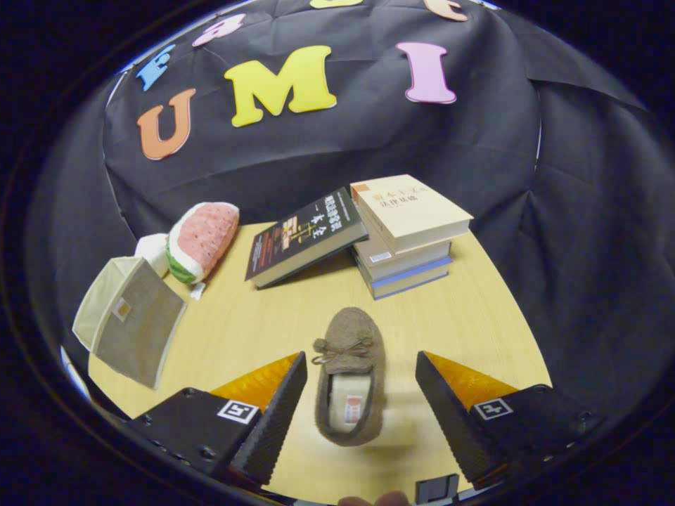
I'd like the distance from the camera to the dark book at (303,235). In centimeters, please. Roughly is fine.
Close to 45 centimetres.
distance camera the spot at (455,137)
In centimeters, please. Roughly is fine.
Looks like 59 centimetres.
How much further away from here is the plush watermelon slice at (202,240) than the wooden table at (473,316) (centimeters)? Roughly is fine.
The gap is 17 centimetres.
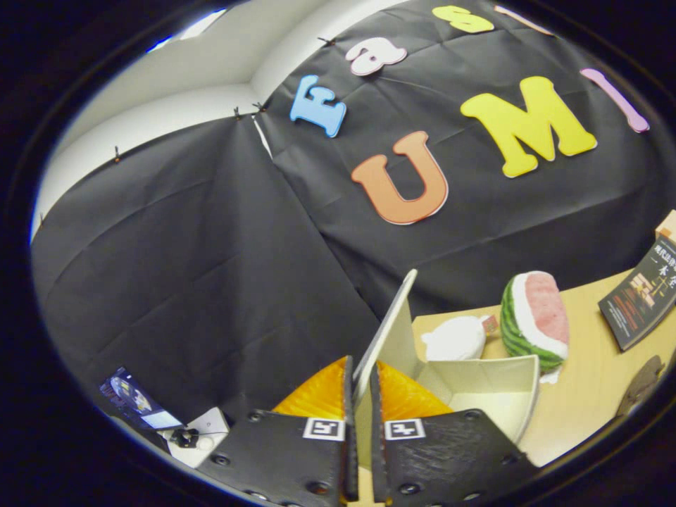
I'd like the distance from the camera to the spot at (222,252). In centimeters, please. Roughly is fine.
Close to 81 centimetres.
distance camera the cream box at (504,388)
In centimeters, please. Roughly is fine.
Looks like 25 centimetres.
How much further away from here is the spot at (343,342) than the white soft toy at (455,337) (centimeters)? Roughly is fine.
The gap is 48 centimetres.
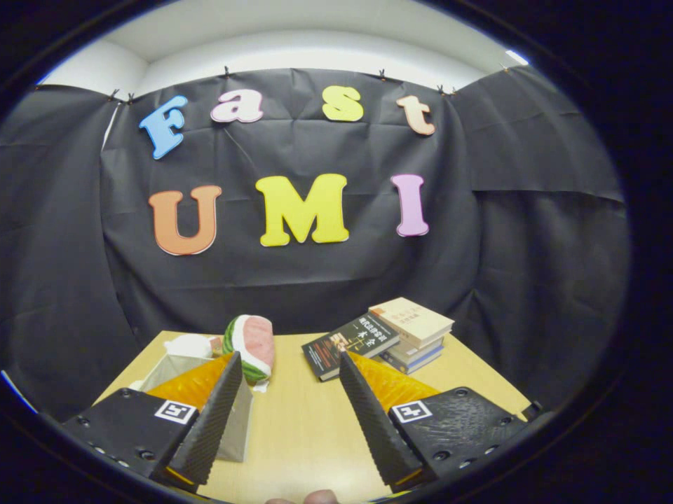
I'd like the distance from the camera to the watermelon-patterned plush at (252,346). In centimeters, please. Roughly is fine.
Close to 53 centimetres.
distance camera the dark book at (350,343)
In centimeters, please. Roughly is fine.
Looks like 62 centimetres.
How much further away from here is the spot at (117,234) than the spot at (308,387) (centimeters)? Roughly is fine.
The gap is 14 centimetres.
